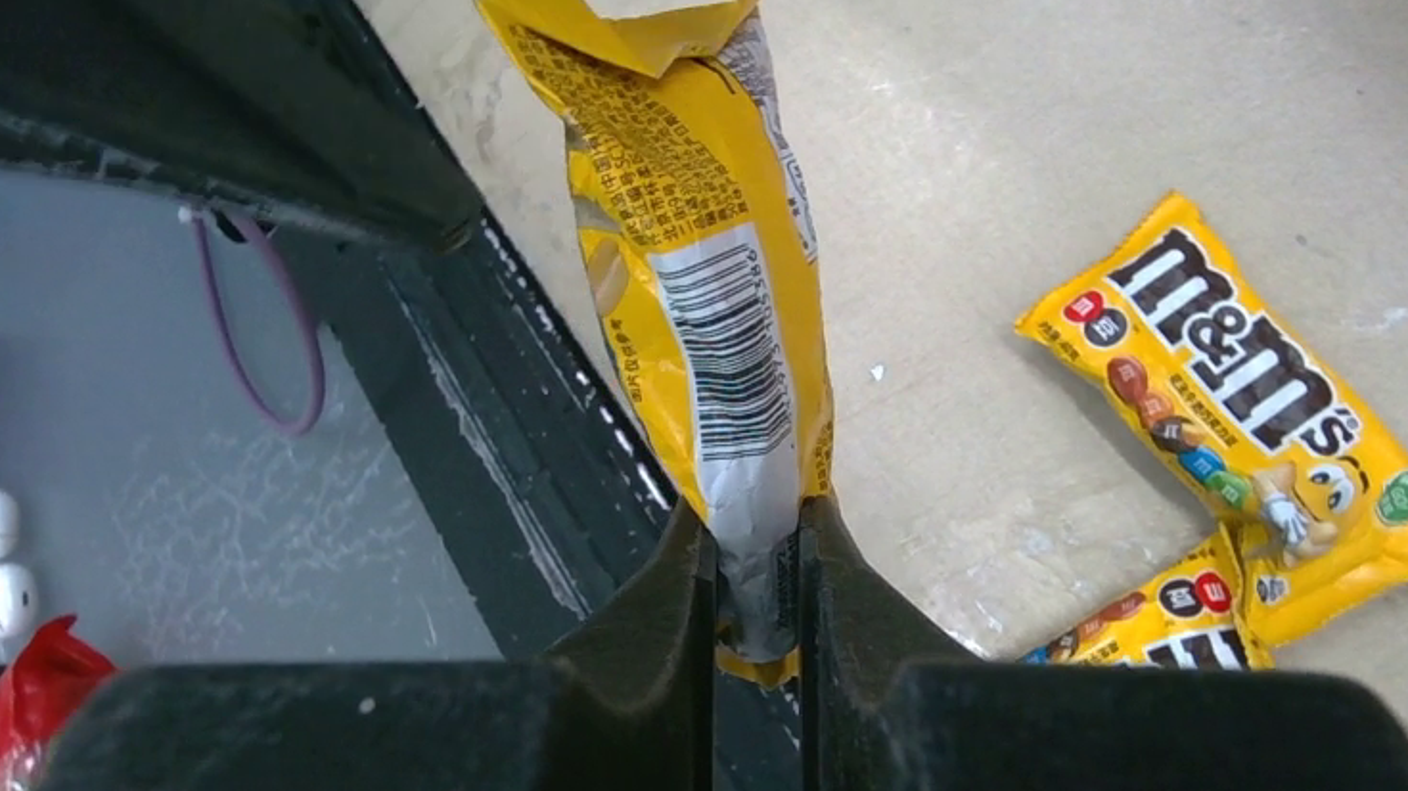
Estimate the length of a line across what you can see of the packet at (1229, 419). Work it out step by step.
Physical size ≈ 11.9 cm
Endpoints: (1102, 263), (1373, 595)
Size in pixels = √((1373 - 1102)² + (595 - 263)²) = 429 px
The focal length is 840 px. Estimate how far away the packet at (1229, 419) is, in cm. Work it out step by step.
Distance = focal length · physical size / size in pixels = 840 · 11.9 / 429 = 23.3 cm
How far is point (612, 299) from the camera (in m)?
0.115
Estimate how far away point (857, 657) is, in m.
0.075
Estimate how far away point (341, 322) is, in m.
0.426
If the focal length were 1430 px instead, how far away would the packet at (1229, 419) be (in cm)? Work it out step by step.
Distance = focal length · physical size / size in pixels = 1430 · 11.9 / 429 = 39.7 cm
